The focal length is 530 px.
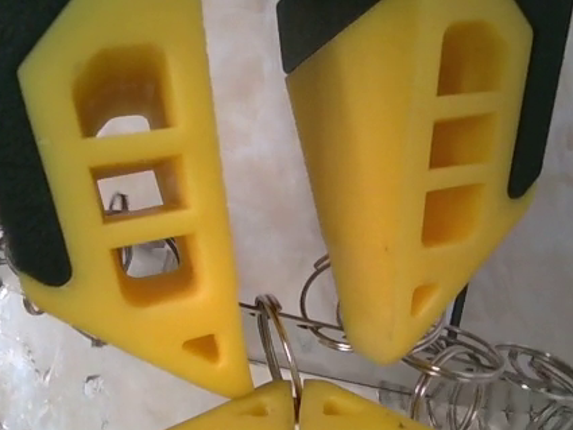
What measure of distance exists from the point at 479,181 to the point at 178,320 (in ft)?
0.162

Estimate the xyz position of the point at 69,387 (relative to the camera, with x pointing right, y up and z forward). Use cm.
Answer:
(-8.3, -6.6, 20.4)

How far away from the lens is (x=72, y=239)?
6.4 cm

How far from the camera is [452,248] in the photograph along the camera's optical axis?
0.277ft

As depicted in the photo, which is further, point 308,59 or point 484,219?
point 308,59

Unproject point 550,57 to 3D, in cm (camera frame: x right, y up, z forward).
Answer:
(3.9, 2.3, 7.6)

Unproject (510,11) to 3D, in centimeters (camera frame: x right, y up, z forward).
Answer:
(3.1, 2.8, 7.1)

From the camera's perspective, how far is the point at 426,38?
69 mm

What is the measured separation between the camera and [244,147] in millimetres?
235

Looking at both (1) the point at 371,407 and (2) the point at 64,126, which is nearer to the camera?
(2) the point at 64,126

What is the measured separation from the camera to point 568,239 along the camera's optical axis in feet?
0.780

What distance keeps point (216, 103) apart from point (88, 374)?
0.410 feet

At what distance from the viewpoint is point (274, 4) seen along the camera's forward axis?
255 mm

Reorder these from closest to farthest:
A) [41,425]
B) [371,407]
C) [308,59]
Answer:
[371,407], [308,59], [41,425]

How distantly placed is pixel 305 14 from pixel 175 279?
0.059 meters

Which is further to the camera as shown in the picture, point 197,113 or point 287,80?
point 287,80

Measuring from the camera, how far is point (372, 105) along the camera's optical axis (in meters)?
0.082

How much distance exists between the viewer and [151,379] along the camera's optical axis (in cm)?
20.7

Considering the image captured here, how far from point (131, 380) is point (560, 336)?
0.180 meters

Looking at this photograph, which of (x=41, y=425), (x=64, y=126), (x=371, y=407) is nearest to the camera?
(x=64, y=126)

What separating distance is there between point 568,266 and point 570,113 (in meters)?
0.076

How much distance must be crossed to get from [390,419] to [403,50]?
5.2cm

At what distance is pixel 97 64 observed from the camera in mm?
61
